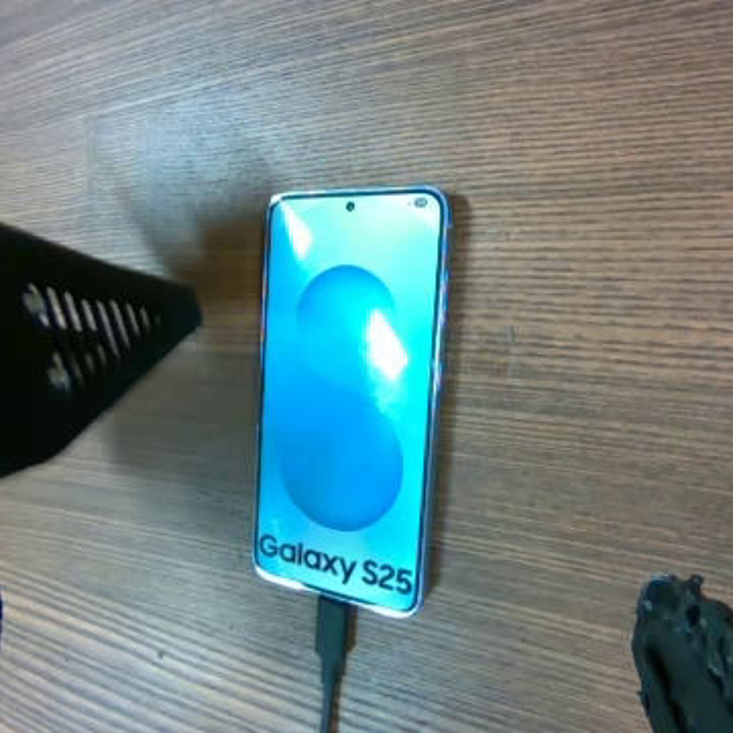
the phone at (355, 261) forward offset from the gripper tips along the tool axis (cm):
15.1
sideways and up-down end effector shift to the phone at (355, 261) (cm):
right: 1.1, up: 0.9
